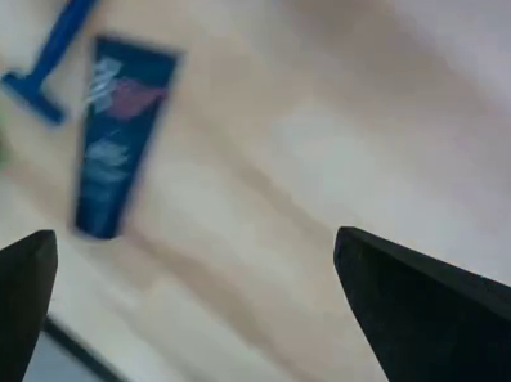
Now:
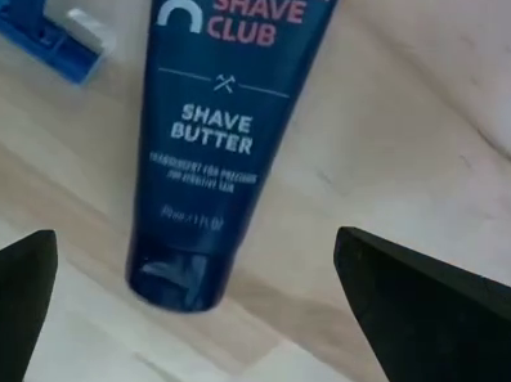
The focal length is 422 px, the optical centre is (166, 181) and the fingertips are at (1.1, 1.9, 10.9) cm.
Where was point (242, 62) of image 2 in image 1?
[124, 122]
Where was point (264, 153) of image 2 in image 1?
[133, 162]
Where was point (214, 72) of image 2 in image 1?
[112, 126]
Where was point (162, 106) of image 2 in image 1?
[91, 139]
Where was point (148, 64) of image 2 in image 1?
[87, 117]
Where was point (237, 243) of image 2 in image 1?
[123, 206]
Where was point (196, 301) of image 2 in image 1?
[104, 234]
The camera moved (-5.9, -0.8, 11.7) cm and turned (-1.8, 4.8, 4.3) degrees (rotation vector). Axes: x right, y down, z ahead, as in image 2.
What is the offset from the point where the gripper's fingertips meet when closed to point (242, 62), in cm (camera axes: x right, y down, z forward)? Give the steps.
Same point in image 1: (124, 122)
Lens distortion: small
With the camera's turn undone = (124, 122) rotated by (1.8, -4.8, -4.3) degrees = (83, 112)
Disparity in x = 83 − 242 = -159 px
Pixels from centre = 83 − 166 = -83 px
Depth = (focal length × move right − pixels from centre × move ahead) / disparity = (422 × (-5.9) − (-83) × 11.7) / (-159) = (-2489.8 − (-971.1)) / (-159) = -1518.7 / (-159) = 9.6 cm
Right of the camera = (x − centre x) × depth / focal length = (242 − 166) × 9.6 / 422 = 1.7 cm
Down from the camera = (y − centre y) × depth / focal length = (62 − 181) × 9.6 / 422 = -2.7 cm
From the fingertips = (right, down, depth) − fingertips = (1.7, -2.7, 9.6) − (1.1, 1.9, 10.9) = (0.6, -4.6, -1.3) cm
Between the fingers? no
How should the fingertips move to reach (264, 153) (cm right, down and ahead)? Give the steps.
Same point in image 1: (133, 162)
Lens distortion: small
With the camera's turn undone = (133, 162) rotated by (1.8, -4.8, -4.3) degrees = (95, 152)
Disparity in x = 95 − 264 = -169 px
Pixels from centre = 95 − 166 = -71 px
Depth = (focal length × move right − pixels from centre × move ahead) / disparity = (422 × (-5.9) − (-71) × 11.7) / (-169) = (-2489.8 − (-830.7)) / (-169) = -1659.1 / (-169) = 9.8 cm
Right of the camera = (x − centre x) × depth / focal length = (264 − 166) × 9.8 / 422 = 2.3 cm
Down from the camera = (y − centre y) × depth / focal length = (153 − 181) × 9.8 / 422 = -0.7 cm
From the fingertips = (right, down, depth) − fingertips = (2.3, -0.7, 9.8) − (1.1, 1.9, 10.9) = (1.2, -2.6, -1.1) cm
Between the fingers? no
